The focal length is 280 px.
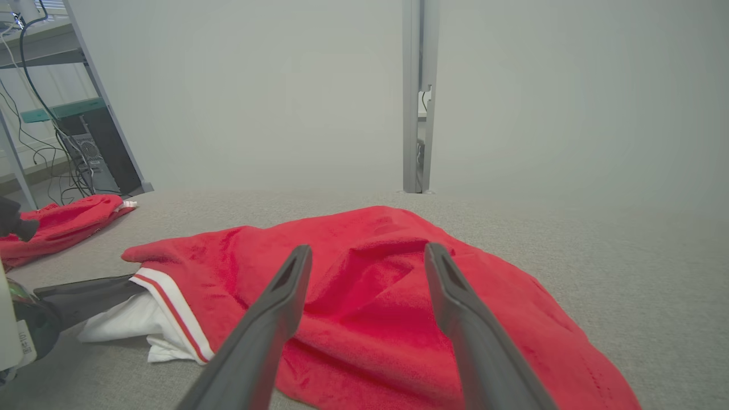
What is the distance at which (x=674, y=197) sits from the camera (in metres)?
0.604

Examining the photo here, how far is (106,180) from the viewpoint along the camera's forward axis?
1.584 metres

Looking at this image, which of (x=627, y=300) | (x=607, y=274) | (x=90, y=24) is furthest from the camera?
(x=90, y=24)

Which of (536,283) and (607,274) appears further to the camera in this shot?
(607,274)

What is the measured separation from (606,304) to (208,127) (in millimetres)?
992

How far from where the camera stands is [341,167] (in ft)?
2.631

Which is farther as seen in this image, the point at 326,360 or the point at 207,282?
the point at 207,282

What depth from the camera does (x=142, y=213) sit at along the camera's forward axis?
17.97 inches

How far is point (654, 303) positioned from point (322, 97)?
0.722m

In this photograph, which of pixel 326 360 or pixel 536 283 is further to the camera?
pixel 536 283

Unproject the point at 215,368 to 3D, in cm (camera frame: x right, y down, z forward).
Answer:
(-3.2, 3.0, 6.0)

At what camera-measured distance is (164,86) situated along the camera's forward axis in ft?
2.690

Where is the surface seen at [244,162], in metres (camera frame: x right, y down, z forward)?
(-0.375, -0.207, 0.882)

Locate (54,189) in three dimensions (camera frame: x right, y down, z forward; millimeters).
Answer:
(-2185, -273, 1903)

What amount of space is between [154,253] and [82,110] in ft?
5.776

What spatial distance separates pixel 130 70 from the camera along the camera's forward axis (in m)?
0.822

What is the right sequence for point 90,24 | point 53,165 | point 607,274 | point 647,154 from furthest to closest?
point 53,165 → point 90,24 → point 647,154 → point 607,274

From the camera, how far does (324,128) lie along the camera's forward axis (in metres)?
0.758

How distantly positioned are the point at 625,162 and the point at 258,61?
89.7 centimetres

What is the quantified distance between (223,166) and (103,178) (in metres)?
1.230

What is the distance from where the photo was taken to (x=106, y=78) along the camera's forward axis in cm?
85.9

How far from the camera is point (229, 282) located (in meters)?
0.252

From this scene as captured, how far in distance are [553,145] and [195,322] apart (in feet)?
2.445
